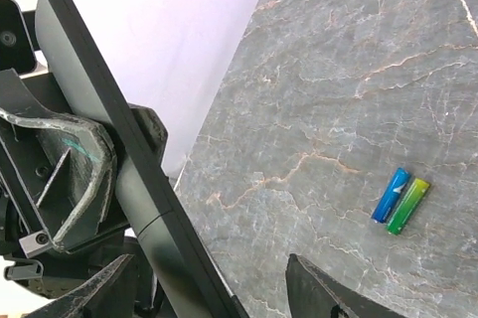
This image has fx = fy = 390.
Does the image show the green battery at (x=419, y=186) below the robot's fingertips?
no
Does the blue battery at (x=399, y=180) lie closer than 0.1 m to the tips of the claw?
no
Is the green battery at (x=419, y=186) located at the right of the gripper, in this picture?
yes
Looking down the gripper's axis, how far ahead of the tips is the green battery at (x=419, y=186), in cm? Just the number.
11
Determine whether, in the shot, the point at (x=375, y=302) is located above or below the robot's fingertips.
below
